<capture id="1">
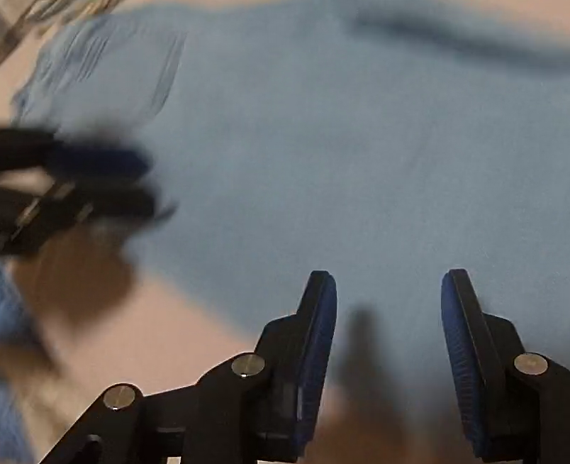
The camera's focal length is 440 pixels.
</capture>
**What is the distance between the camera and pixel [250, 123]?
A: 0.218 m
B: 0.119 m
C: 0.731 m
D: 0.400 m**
A

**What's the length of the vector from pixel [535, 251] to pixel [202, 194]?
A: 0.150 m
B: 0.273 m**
A

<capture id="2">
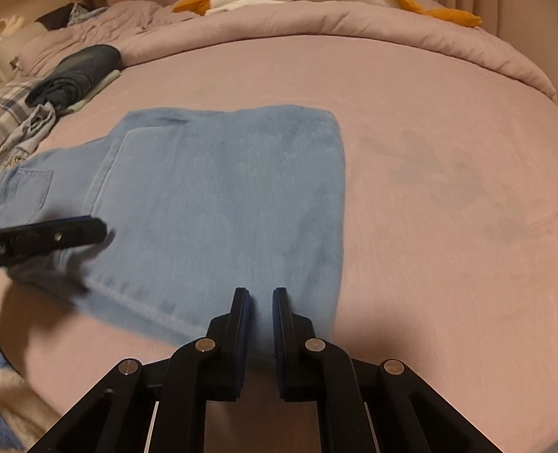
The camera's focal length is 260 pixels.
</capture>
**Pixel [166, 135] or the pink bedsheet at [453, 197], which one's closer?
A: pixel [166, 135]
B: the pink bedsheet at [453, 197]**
B

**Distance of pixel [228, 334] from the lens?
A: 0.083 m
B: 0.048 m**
A

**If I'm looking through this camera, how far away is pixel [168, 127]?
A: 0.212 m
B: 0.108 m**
A

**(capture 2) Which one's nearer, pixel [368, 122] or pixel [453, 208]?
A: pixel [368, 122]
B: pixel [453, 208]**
B

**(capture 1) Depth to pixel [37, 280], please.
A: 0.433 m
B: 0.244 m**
B

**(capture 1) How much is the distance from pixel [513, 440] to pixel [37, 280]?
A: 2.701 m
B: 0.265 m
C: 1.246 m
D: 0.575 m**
B

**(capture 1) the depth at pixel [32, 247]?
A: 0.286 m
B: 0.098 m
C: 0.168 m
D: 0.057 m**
C

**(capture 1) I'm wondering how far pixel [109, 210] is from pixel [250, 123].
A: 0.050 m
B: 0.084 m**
B

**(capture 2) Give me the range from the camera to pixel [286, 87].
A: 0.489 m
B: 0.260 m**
B

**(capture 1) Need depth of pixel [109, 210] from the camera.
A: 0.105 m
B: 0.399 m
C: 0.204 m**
C

